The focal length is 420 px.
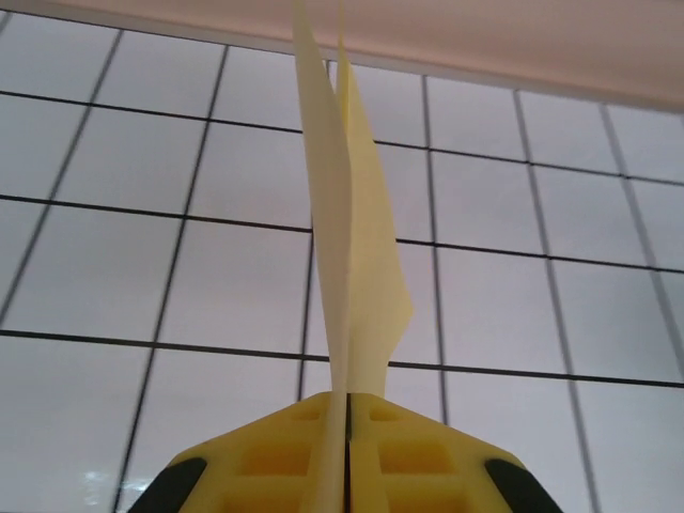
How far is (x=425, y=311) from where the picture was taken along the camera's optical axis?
320 mm

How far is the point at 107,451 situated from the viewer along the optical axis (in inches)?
9.91

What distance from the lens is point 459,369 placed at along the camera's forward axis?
304 millimetres

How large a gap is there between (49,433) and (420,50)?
0.454 m

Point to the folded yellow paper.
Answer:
[359,235]

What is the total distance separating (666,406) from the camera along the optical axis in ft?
1.028

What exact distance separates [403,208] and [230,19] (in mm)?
265

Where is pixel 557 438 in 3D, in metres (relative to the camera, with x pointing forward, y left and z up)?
(0.292, -0.151, -0.125)

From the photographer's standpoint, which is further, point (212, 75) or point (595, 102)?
point (595, 102)

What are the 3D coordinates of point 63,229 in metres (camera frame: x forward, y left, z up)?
(0.309, 0.204, 0.022)

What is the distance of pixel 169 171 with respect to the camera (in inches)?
13.49

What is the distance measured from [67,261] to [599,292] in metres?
0.414

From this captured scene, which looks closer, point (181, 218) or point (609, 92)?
point (181, 218)

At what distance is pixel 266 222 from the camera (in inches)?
13.18

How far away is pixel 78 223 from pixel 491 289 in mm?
320

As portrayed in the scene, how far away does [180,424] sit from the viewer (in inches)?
10.38

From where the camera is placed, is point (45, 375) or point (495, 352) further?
point (495, 352)

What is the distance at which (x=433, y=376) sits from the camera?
299 mm
